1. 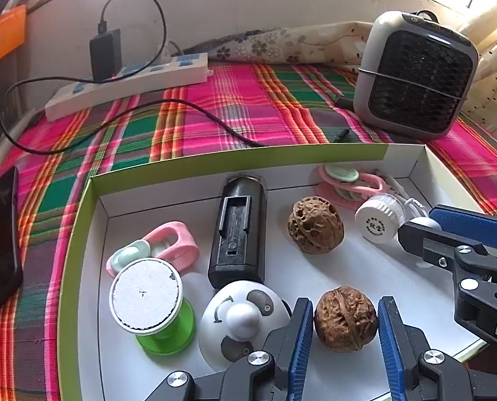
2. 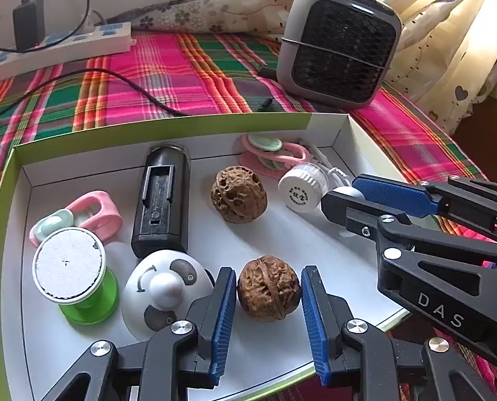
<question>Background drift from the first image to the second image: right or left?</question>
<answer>left</answer>
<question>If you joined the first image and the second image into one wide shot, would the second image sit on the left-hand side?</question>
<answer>no</answer>
